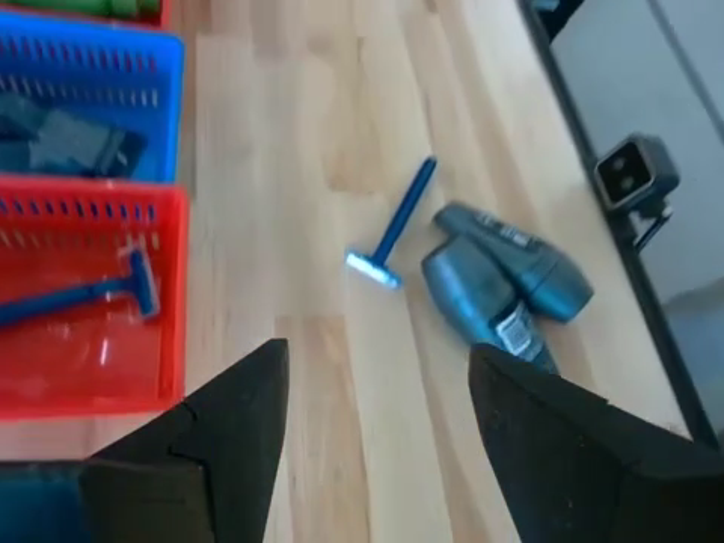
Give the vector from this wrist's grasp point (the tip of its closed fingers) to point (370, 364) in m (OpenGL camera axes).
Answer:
(0.000, -0.036, -0.187)

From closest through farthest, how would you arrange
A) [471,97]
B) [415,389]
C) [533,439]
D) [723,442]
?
[533,439]
[415,389]
[723,442]
[471,97]

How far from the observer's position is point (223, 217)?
1.021 ft

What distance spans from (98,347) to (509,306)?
234 mm

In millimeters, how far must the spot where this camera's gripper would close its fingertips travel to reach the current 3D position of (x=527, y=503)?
40

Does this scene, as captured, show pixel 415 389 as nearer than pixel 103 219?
No

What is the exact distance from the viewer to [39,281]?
25.8 centimetres

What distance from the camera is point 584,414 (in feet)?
0.238

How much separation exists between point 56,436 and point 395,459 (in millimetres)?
178

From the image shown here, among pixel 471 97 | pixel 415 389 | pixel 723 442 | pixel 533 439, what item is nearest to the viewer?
pixel 533 439

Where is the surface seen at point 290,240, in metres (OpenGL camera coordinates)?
(-0.047, 0.020, -0.318)

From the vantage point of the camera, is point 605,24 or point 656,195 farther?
point 605,24

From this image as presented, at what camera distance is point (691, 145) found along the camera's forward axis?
1.982 m

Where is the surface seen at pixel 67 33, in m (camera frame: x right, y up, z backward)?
(-0.173, 0.140, -0.276)

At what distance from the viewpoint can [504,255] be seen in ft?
1.038

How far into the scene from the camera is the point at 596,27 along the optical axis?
2184mm

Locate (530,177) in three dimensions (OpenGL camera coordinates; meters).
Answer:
(0.136, 0.077, -0.404)

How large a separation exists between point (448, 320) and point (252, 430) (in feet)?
0.786

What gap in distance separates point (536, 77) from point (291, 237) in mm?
300

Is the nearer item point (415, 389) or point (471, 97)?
point (415, 389)

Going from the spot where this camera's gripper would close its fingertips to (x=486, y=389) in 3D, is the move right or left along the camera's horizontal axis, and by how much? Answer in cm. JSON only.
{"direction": "right", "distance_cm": 2.0}

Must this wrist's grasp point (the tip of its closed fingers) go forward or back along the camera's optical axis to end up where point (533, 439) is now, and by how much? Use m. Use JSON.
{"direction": "back", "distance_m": 0.030}

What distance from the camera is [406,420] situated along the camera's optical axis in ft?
0.944

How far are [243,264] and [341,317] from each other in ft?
0.227

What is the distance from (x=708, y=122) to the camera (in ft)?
6.842

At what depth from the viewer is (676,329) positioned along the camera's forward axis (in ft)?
1.295

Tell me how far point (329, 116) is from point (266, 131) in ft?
0.173
